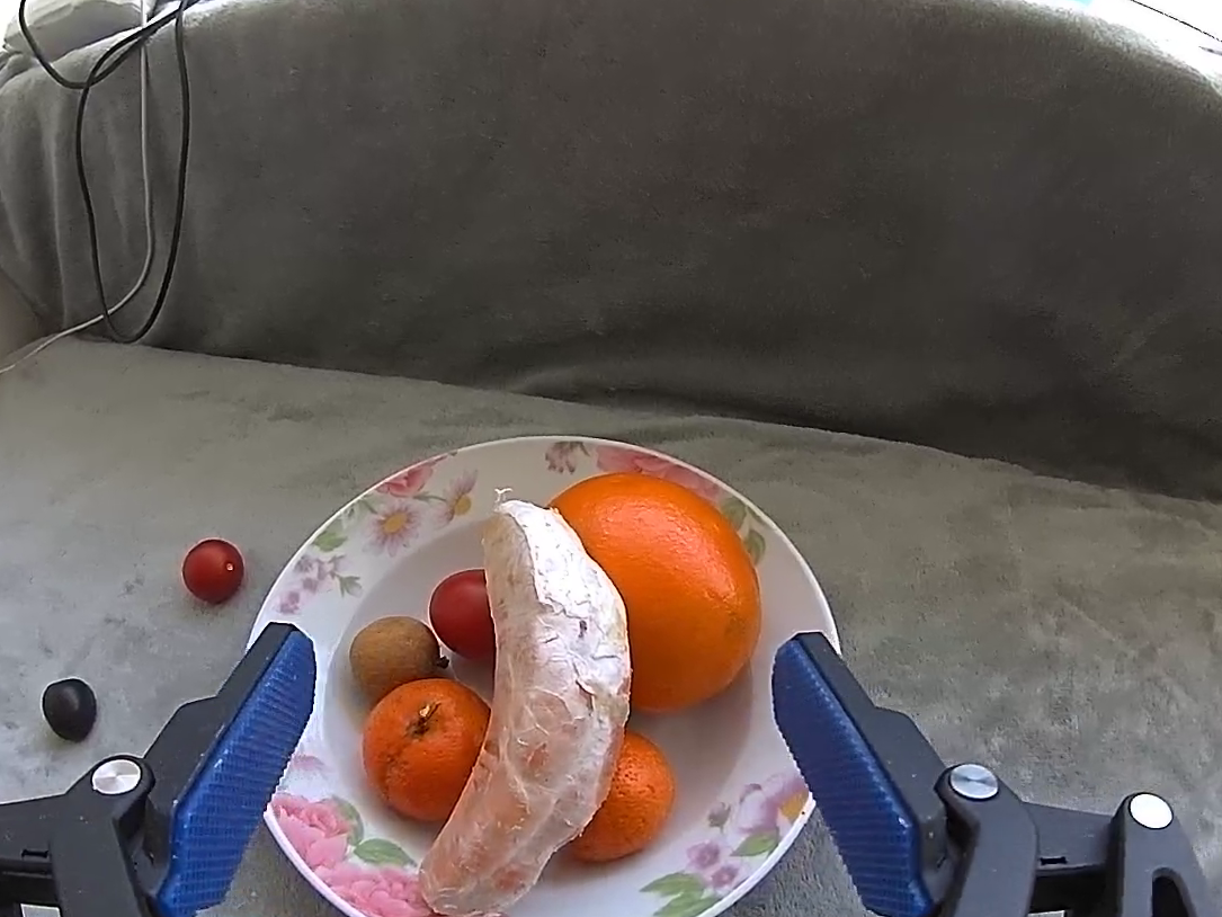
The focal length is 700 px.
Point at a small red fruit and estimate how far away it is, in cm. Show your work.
Position in the image: (462, 624)
Opposite edges: (452, 575), (468, 658)
Size in the image = √((468 − 452)² + (658 − 575)²) = 85 px
Actual size ≈ 2.7 cm
Depth = focal length × actual size ÷ size in the image = 700 × 2.7 ÷ 85 = 22.2 cm
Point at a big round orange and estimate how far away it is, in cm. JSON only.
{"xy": [675, 558], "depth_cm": 17.4}
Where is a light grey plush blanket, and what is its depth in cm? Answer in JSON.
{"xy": [1087, 639], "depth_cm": 19.6}
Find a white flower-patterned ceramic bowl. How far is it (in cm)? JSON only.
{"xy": [380, 558], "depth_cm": 23.9}
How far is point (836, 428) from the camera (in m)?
0.301
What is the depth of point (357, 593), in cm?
23.1
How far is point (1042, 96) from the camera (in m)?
0.177
